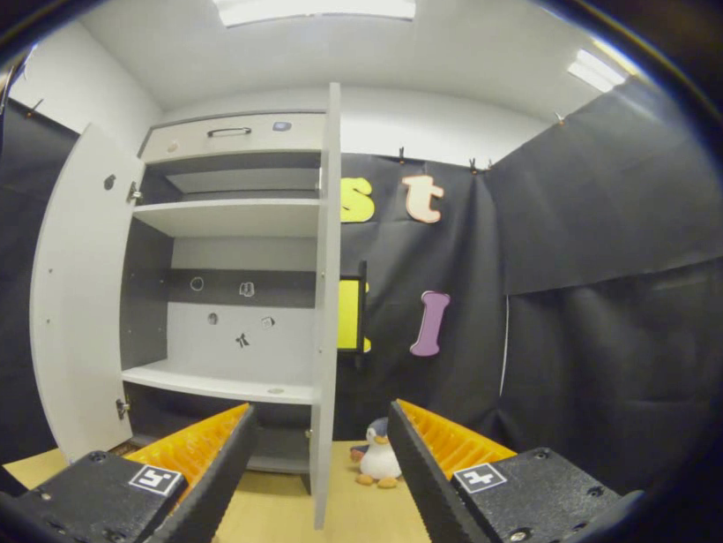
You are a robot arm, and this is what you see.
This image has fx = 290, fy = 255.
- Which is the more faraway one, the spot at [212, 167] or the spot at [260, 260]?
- The spot at [260, 260]
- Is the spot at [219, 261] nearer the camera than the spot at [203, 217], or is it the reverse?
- The spot at [203, 217]
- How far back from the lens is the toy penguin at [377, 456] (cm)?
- 64.7 cm
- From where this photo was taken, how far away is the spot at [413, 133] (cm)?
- 140.2 cm
